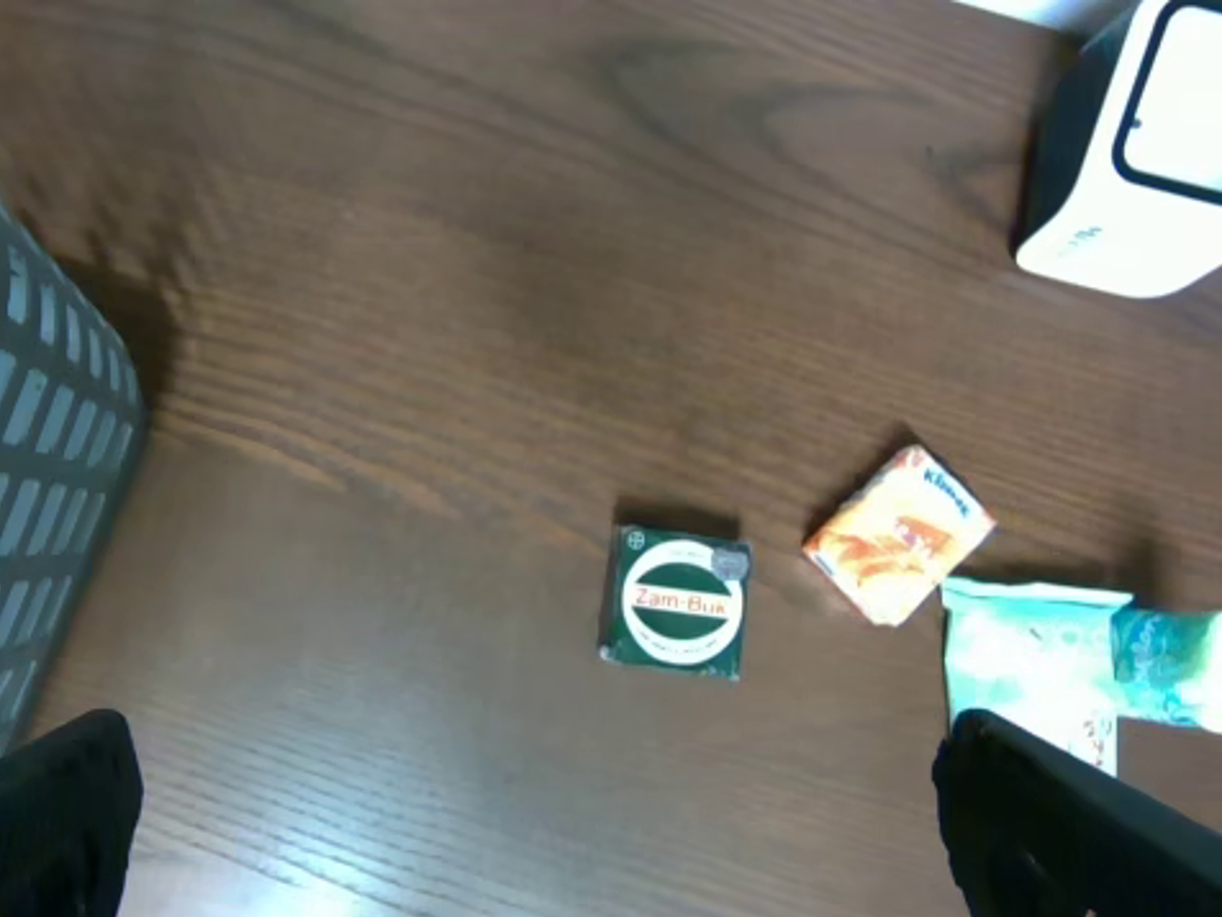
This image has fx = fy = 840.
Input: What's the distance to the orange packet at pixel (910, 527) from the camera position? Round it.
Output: 39 centimeters
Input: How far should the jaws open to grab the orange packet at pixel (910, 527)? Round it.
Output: 8 centimeters
